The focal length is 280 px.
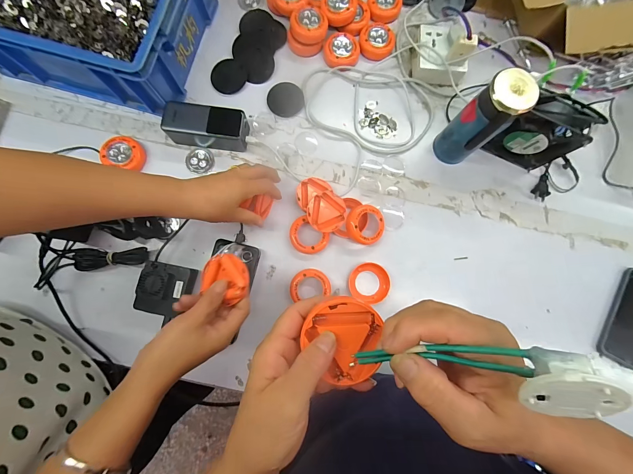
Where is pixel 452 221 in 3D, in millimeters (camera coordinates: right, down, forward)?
(240, -27, 499)

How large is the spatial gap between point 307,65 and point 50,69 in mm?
441

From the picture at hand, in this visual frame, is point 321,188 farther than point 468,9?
No

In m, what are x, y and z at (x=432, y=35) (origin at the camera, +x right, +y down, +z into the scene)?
(0.207, -0.359, 0.504)

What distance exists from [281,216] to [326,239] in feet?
0.289

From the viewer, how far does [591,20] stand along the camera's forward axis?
50.7cm

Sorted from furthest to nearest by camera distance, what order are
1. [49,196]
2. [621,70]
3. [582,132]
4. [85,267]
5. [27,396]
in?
[621,70] → [85,267] → [582,132] → [27,396] → [49,196]

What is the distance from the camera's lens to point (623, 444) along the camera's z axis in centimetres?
21.5

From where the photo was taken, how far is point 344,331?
225 mm

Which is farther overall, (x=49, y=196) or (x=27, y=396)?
(x=27, y=396)

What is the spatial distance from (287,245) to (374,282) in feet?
0.528

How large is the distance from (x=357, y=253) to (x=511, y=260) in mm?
273

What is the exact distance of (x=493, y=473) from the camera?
0.207 m

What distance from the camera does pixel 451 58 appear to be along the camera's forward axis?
0.485m

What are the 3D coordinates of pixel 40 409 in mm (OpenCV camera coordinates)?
(-306, 191, 313)

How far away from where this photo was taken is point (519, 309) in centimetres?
48.6

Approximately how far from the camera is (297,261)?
48.3 centimetres

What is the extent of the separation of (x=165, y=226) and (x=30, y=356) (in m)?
0.230

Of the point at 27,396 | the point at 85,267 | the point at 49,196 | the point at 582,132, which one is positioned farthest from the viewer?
the point at 85,267

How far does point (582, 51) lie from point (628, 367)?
568 millimetres

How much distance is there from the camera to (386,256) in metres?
0.491

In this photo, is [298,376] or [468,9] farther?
[468,9]

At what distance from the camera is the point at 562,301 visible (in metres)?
0.489
